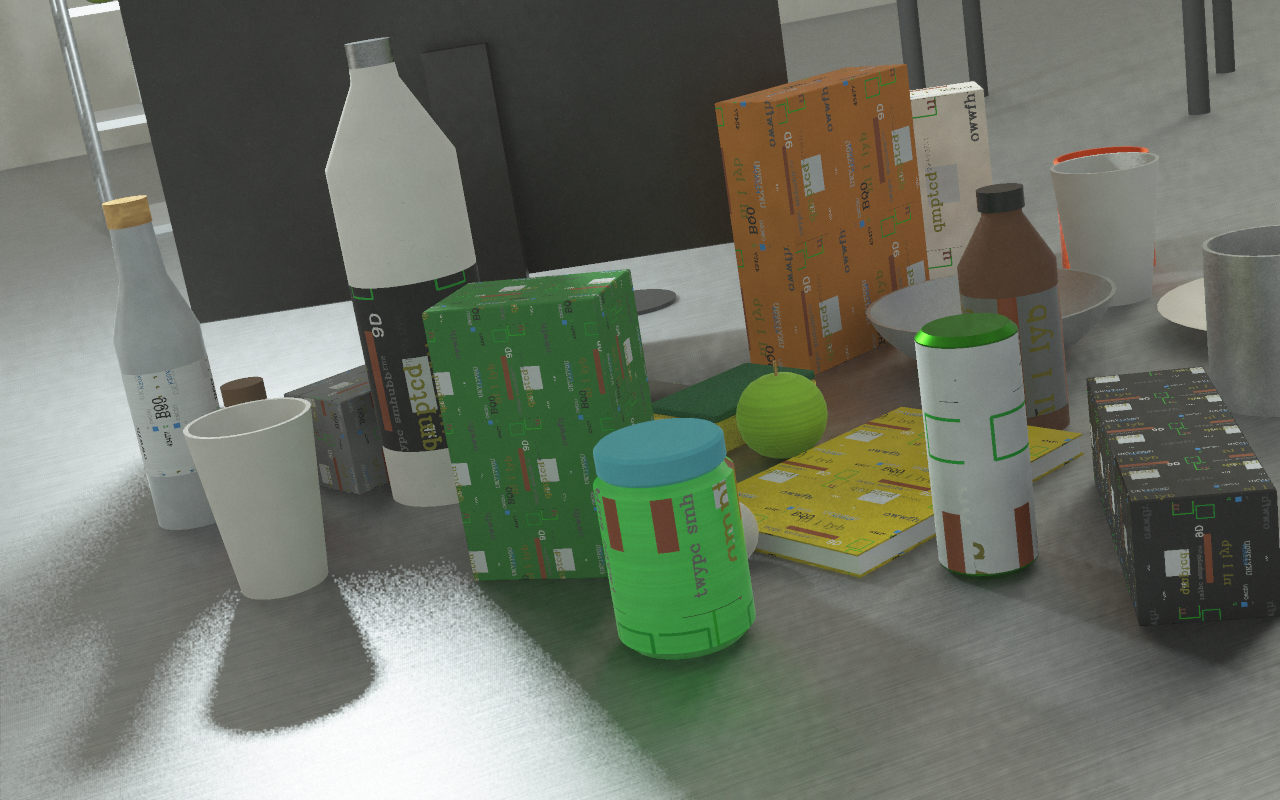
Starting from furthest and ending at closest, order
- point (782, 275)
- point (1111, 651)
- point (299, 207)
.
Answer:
point (299, 207)
point (782, 275)
point (1111, 651)

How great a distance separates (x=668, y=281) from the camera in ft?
5.555

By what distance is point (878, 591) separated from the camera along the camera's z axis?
874mm

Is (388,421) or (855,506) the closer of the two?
(855,506)

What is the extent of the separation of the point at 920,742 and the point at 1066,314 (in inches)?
24.99

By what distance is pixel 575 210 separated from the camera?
56.98 inches

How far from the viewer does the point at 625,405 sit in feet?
3.074

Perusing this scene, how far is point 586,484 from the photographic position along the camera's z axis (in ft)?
3.065

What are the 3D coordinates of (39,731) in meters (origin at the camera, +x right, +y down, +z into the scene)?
(-0.318, 0.176, 0.868)

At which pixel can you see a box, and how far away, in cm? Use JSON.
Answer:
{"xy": [1183, 499], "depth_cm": 76.5}

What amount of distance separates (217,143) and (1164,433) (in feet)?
2.944

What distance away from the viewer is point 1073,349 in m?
1.242

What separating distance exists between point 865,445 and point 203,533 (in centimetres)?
46.2

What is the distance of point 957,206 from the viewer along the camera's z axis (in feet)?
4.865

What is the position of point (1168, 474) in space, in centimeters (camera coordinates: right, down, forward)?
(25.6, 3.6, 79.5)

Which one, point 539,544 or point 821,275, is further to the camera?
point 821,275

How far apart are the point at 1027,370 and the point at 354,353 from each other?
76.1cm

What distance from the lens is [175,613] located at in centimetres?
100.3
